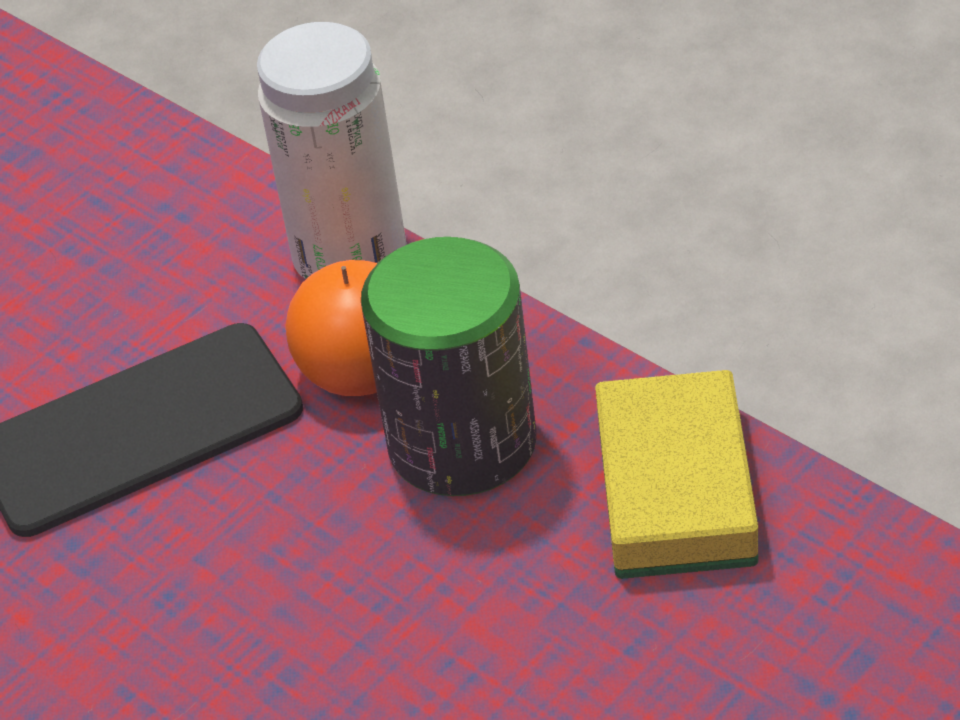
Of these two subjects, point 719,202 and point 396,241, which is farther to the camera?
point 719,202

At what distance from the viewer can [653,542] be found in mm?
1077

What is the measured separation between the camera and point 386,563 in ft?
3.661

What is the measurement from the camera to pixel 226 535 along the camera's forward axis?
3.732 ft

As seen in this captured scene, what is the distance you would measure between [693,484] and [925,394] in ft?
3.175

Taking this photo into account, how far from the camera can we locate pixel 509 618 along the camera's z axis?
108.6 centimetres

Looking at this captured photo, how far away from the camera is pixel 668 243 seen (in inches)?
85.84

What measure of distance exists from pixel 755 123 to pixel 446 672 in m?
1.304

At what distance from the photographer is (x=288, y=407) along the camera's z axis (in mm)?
1182

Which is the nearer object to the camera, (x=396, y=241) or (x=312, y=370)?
(x=312, y=370)

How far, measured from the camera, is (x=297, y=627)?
1.094m

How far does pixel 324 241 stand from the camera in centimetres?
121.7

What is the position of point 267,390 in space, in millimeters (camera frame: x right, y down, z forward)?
(-108, 15, 1191)

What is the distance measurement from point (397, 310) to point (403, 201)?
1187 mm

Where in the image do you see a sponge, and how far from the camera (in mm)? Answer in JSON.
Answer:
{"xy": [676, 475], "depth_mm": 1100}

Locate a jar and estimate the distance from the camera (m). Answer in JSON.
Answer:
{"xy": [329, 146], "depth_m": 1.170}

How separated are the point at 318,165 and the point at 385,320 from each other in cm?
13.8

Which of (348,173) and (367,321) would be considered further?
(348,173)

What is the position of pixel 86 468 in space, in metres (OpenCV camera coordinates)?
(-0.195, 0.054, 1.166)
